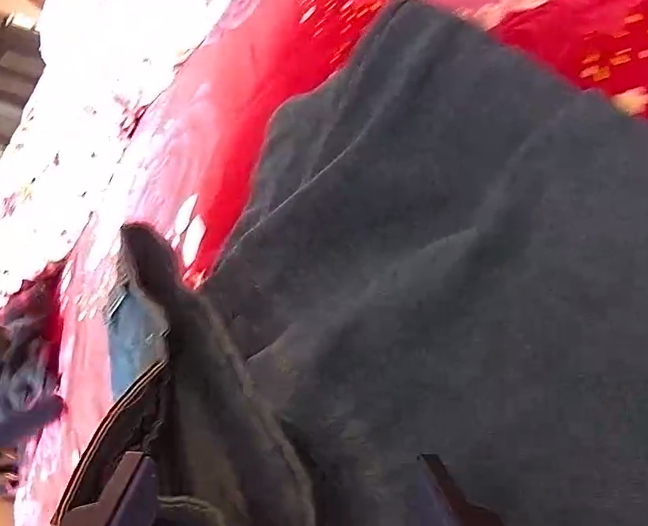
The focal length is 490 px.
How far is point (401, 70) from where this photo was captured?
18.8 cm

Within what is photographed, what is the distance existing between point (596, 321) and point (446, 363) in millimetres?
47

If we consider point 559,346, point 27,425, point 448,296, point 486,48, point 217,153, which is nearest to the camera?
point 559,346

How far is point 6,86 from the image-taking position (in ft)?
9.565

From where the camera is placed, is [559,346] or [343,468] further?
[343,468]

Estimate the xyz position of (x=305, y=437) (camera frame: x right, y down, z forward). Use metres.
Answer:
(-0.006, 0.059, 0.158)

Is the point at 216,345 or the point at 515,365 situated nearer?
the point at 515,365

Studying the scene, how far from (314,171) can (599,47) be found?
133 millimetres

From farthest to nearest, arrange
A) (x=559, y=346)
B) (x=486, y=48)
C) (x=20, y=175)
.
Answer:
(x=20, y=175) > (x=486, y=48) > (x=559, y=346)

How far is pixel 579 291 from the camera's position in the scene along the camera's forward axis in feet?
0.403

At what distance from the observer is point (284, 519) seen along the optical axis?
0.446 ft

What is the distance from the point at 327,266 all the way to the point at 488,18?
5.82 inches

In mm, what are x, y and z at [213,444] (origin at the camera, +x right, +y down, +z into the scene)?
(-37, 60, 151)

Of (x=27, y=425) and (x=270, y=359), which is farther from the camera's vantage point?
(x=27, y=425)

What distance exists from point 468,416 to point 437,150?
3.64 inches

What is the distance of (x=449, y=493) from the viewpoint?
9.0 centimetres

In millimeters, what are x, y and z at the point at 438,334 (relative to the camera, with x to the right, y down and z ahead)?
(36, 21, 146)

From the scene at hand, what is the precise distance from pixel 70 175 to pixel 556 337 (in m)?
0.825

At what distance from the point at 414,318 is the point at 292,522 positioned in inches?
2.94

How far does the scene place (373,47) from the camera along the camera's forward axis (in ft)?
0.669

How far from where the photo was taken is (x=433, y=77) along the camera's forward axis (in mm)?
178

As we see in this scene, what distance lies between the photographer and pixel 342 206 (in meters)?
0.184

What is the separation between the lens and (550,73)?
14.9cm
